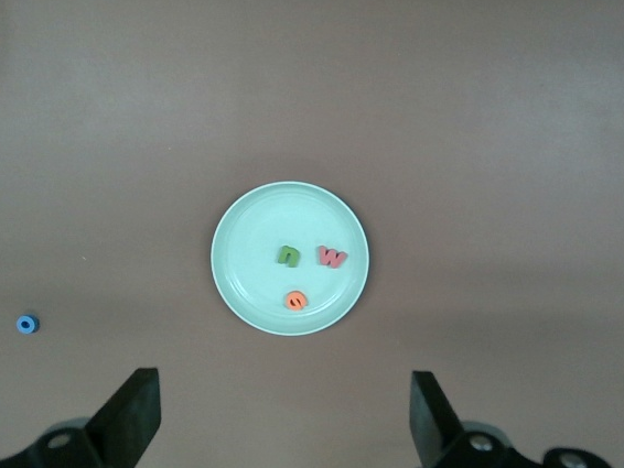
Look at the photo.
[request] For the surface at (594,104) and the surface at (60,355), which is farther from the camera?
[reply] The surface at (60,355).
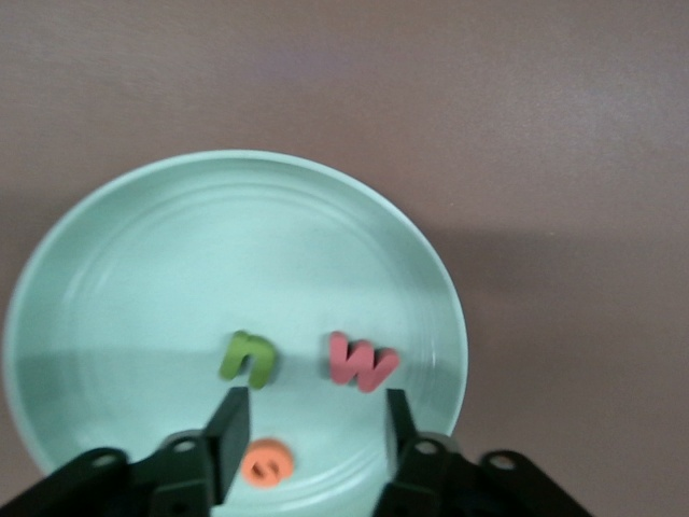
[request] For the surface at (669,219) and the surface at (136,91), which is farther from the camera?
[reply] The surface at (669,219).
